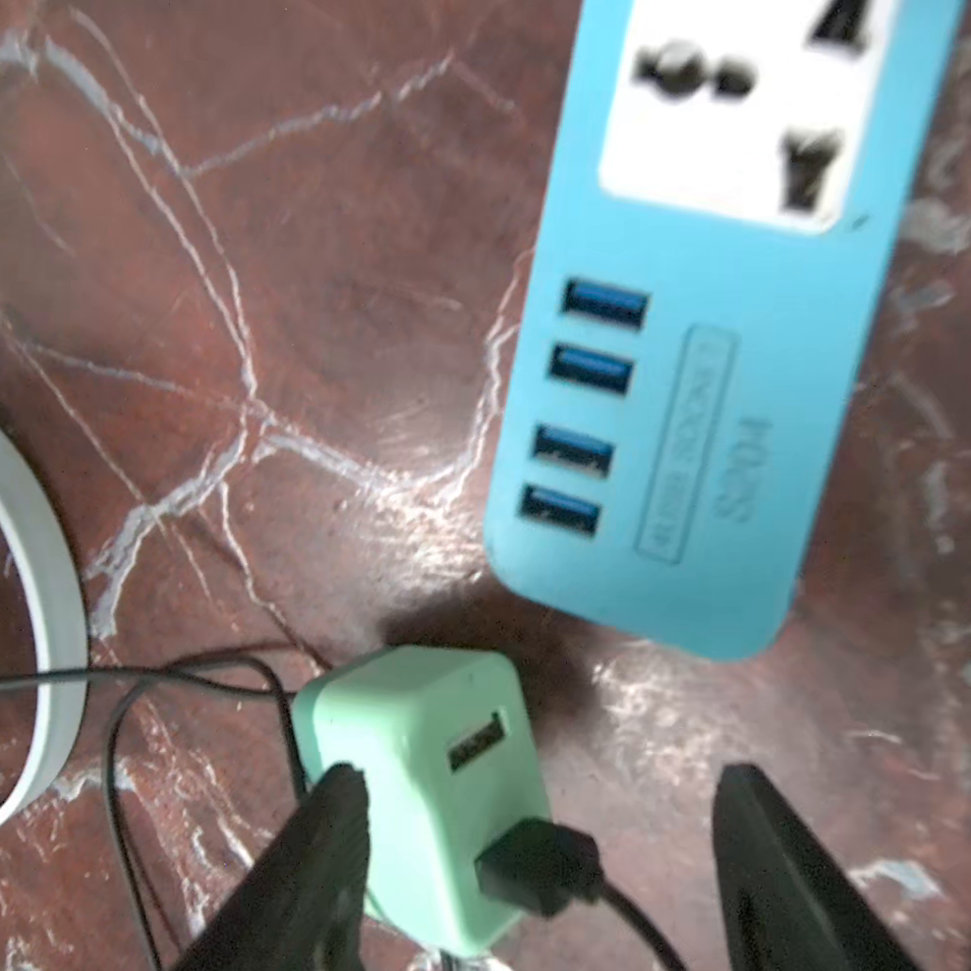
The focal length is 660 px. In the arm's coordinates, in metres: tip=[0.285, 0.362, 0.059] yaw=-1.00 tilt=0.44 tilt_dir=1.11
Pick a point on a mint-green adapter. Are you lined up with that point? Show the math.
Mint-green adapter: at (396, 739)
Spot straight below the gripper: (595, 659)
Error right in the image ~ -0.025 m
Error up in the image ~ 0.003 m
Image right, in the arm's axes = (cos(yaw), sin(yaw)) = (cos(-1.00), sin(-1.00)) = (0.540, -0.841)
Image up, in the arm's axes = (-sin(yaw), cos(yaw)) = (0.841, 0.540)
Move = error right * image right + error up * image up = -0.025 * (0.540, -0.841) + 0.003 * (0.841, 0.540) = (-0.011, 0.023) m
Target = tip + move = (0.285, 0.362) + (-0.011, 0.023) = (0.274, 0.385) m
Distance to move = sqrt((-0.011)**2 + 0.023**2) = 0.025 m
Lined up (within 0.02 m)? 0.025 >= 0.02, so no
